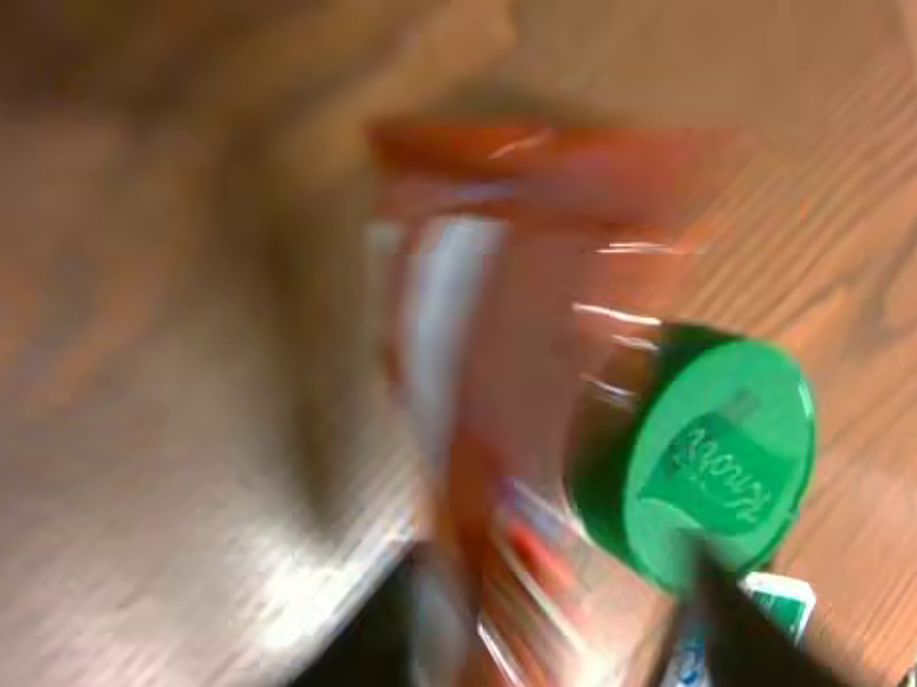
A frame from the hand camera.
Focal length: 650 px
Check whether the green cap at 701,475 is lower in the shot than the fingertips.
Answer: no
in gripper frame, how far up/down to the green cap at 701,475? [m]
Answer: 0.020 metres down
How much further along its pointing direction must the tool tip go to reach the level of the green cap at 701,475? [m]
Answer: 0.058 metres
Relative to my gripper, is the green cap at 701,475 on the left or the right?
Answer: right
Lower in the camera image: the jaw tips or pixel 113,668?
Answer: pixel 113,668
